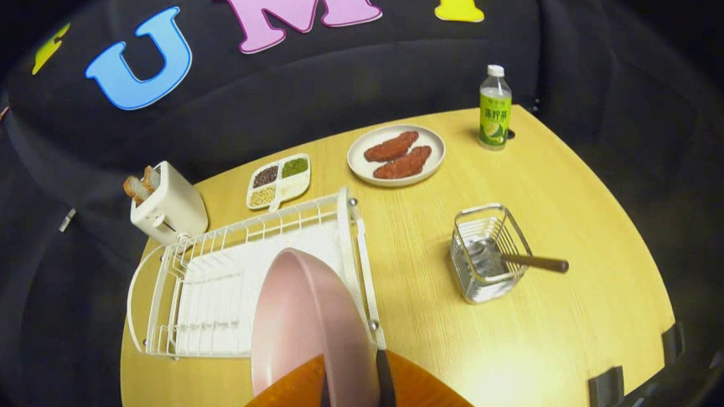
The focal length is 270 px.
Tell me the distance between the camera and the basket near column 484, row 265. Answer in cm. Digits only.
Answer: 35.6
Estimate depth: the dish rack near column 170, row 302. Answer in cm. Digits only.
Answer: 43.7
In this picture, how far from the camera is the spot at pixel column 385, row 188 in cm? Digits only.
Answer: 54.0
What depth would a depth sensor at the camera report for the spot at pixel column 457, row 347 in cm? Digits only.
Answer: 28.8
